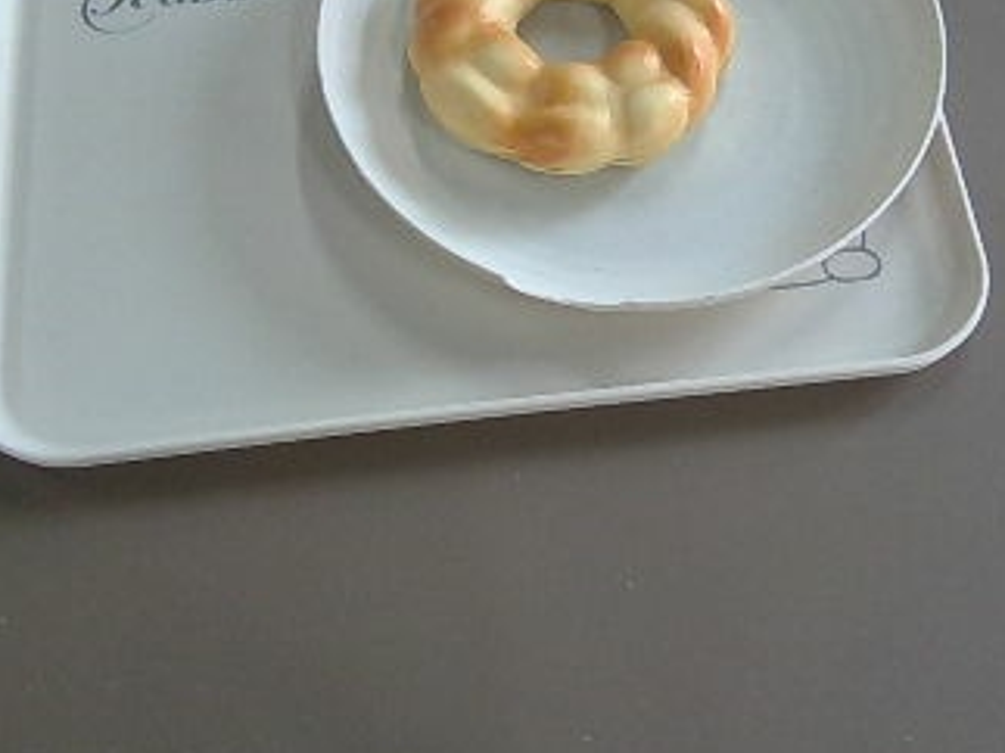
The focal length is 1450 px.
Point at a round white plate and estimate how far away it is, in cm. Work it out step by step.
Position in the image: (816, 135)
Edge pixels: (318, 52), (944, 52)
Size in pixels = 944 - 318 = 626 px
Physical size ≈ 20.0 cm
Depth = focal length · physical size / size in pixels = 1450 · 20.0 / 626 = 46.3 cm
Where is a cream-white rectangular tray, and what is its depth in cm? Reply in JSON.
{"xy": [188, 278], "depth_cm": 44.5}
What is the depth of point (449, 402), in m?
0.429
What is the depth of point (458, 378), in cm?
43.2
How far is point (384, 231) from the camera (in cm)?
45.5
